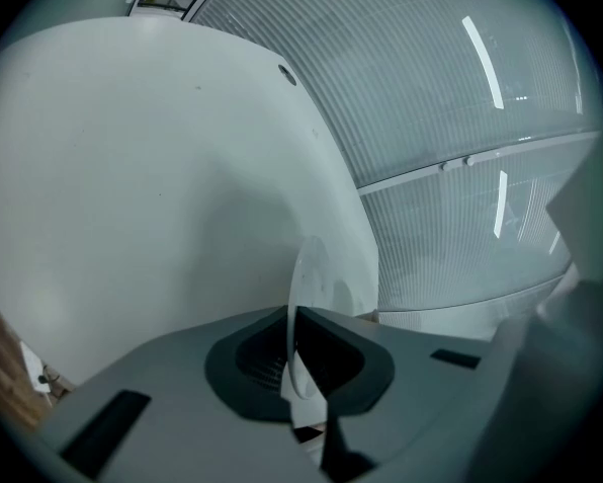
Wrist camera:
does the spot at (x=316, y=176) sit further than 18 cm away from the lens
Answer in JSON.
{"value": true}
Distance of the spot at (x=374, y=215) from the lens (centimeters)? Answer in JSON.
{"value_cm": 67}
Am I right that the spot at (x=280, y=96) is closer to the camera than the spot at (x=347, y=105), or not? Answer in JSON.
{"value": true}
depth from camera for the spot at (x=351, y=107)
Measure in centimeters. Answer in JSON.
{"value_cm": 41}
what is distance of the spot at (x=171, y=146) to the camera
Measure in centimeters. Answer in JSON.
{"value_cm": 8}
